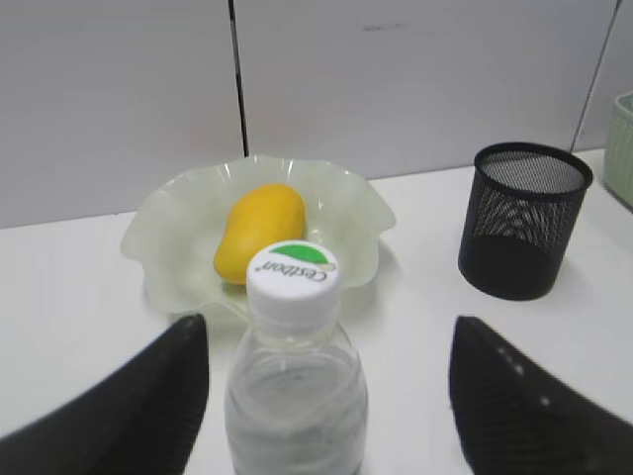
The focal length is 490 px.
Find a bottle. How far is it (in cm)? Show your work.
Pixel: (295, 405)
Endpoints: (235, 358), (358, 358)
Apparent size = 358 - 235 = 123 px
Real size: about 4.5 cm
Distance = focal length * real size / apparent size = 490 * 4.5 / 123 = 17.9 cm
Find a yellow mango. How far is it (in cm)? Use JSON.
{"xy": [269, 215], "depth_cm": 39.3}
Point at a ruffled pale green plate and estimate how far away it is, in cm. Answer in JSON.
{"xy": [174, 233], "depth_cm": 41.2}
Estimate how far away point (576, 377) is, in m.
0.322
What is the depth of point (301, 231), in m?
0.416
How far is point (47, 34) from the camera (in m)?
0.394
